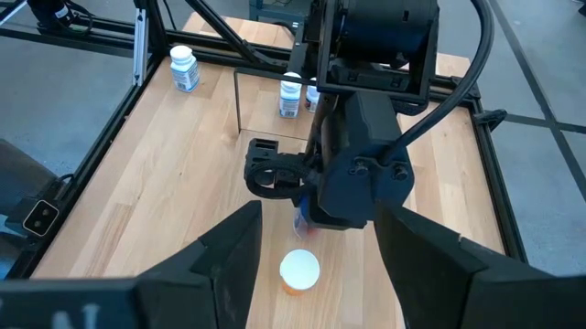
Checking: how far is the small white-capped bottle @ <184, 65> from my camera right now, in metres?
~0.586 m
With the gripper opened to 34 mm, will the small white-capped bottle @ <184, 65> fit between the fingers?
nope
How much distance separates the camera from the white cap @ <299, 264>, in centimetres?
~34.9 cm
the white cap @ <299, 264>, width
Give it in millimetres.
~46 mm
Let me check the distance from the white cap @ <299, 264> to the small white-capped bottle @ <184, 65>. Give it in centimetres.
~45.2 cm
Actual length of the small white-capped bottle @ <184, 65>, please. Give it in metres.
~0.092 m
